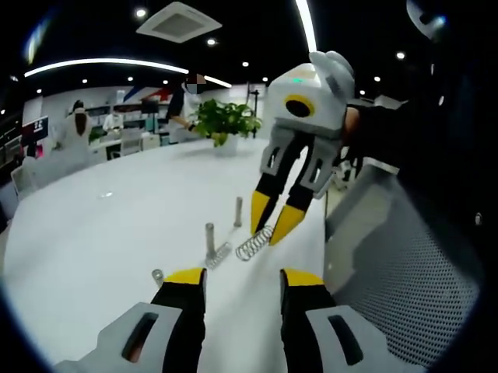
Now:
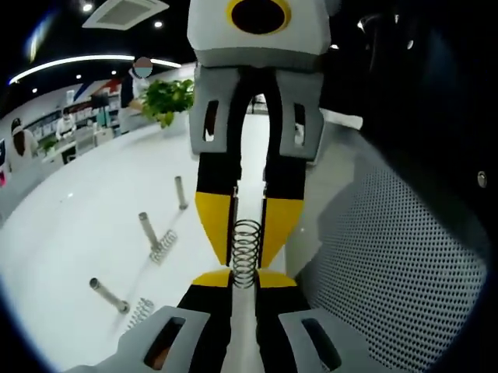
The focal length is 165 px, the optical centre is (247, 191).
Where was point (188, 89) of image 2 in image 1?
[243, 114]
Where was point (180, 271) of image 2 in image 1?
[231, 278]
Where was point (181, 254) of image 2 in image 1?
[234, 264]
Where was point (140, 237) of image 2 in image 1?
[195, 243]
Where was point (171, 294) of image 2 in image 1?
[221, 295]
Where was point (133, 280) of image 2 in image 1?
hidden
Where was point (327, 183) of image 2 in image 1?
[365, 221]
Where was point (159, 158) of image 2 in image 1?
[212, 175]
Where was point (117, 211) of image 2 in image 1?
[171, 216]
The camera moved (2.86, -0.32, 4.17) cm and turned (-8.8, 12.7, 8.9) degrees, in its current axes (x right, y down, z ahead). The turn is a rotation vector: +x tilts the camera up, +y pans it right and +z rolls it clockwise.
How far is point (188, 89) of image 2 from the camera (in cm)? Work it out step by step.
Same point in image 1: (243, 114)
Lens distortion: too large to triangulate
Depth by eye: about 65.1 cm
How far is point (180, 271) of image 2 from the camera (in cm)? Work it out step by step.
Same point in image 1: (231, 278)
Lens distortion: too large to triangulate
Depth by eye: about 16.7 cm
